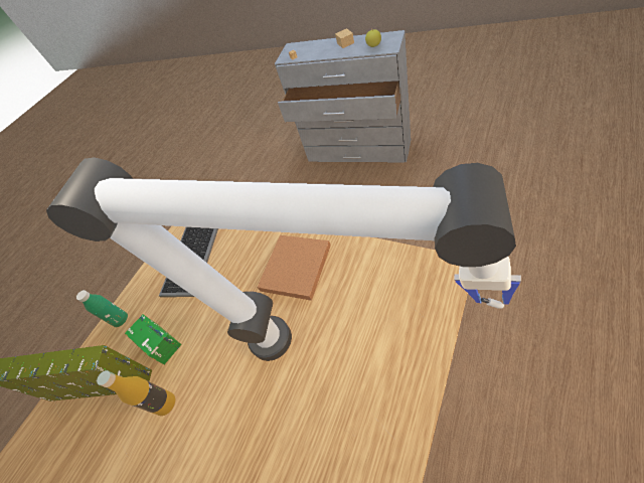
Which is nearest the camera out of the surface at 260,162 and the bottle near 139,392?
The bottle near 139,392.
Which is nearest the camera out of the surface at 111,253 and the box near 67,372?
The box near 67,372.
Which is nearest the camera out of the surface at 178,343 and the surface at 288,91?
The surface at 178,343.
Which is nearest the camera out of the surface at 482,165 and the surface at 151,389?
The surface at 482,165.
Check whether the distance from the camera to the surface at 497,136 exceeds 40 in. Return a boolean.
True
